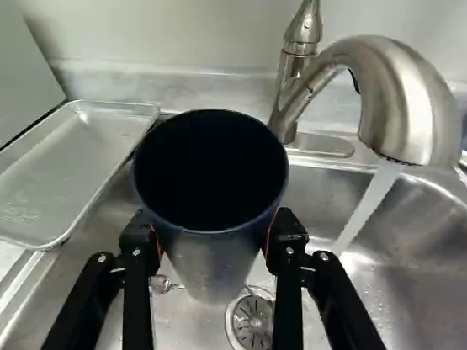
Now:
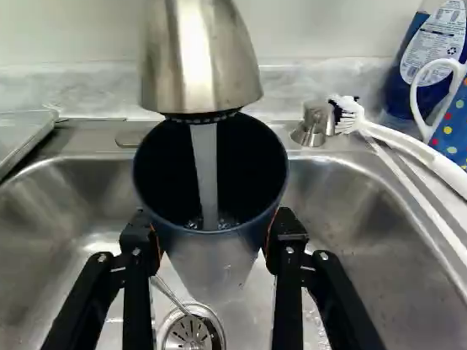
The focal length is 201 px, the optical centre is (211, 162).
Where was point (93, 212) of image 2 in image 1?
hidden
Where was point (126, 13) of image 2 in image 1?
[235, 26]
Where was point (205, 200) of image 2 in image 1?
[362, 216]
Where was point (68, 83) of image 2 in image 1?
[169, 83]
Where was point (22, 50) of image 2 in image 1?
[134, 50]
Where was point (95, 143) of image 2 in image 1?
hidden
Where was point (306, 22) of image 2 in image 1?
[408, 44]
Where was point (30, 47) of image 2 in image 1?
[142, 49]
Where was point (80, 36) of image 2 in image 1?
[188, 43]
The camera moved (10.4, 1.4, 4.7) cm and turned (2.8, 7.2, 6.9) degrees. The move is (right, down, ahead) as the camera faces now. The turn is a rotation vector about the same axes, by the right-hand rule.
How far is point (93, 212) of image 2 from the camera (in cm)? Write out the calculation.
In image 1: hidden, so can't triangulate
Depth ≈ 37.5 cm
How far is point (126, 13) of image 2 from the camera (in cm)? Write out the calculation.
In image 1: (235, 26)
Lens distortion: small
Without the rotation = (235, 26) rotated by (-2.8, -7.2, -6.9) degrees = (194, 40)
Disparity in x = 194 − 126 = 68 px
Pixels from centre = 194 − 211 = -17 px
Depth = (focal length × move right − pixels from centre × move ahead) ÷ disparity = (201 × 10.4 − (-17) × 4.7) ÷ 68 = (2090.4 − (-79.9)) ÷ 68 = 2170.3 ÷ 68 = 31.9 cm
